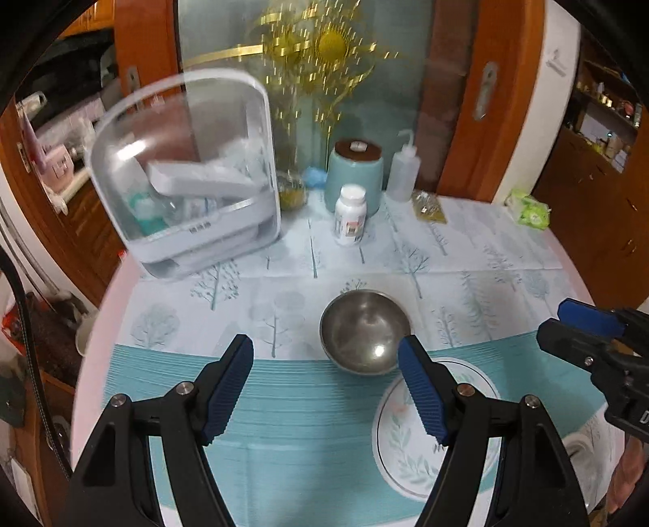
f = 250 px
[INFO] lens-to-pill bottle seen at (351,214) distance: 382 millimetres
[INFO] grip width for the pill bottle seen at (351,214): 52 millimetres
